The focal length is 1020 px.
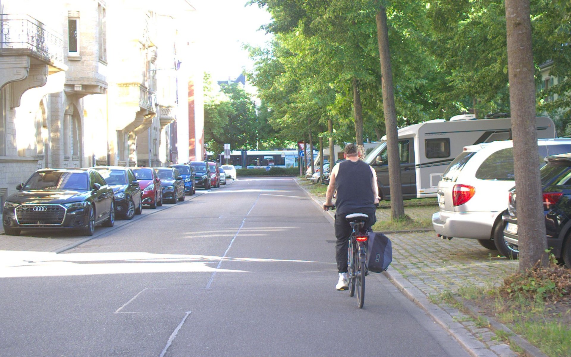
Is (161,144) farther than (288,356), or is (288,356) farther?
(161,144)

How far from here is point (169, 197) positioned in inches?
1496

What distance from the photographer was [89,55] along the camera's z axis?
3711 centimetres

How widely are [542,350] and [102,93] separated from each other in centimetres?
3802

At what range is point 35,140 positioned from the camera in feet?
103

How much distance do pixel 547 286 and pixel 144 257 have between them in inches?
324

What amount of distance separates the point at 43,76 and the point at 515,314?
22.6 m

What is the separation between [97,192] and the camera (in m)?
22.8

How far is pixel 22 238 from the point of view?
67.7 ft

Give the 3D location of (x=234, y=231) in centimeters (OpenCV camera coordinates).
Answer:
(-105, 123, 2201)

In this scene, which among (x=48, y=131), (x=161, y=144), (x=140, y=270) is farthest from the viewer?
(x=161, y=144)

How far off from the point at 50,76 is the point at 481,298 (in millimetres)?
21536

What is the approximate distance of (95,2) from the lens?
3716cm

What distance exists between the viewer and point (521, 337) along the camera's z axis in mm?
8164

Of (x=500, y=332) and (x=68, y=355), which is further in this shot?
(x=500, y=332)

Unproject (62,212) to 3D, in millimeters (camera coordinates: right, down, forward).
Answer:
(-4616, 776, 21296)

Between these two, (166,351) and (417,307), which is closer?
(166,351)

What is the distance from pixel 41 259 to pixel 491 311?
9.49 m

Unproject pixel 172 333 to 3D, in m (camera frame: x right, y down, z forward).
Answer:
(-0.96, 1.35, 8.77)

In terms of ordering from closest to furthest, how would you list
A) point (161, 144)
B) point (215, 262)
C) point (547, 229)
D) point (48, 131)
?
point (547, 229) → point (215, 262) → point (48, 131) → point (161, 144)

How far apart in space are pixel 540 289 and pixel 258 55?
38681 mm

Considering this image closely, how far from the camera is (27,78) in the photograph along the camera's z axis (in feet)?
89.6

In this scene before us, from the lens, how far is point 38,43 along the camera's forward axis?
31.8m
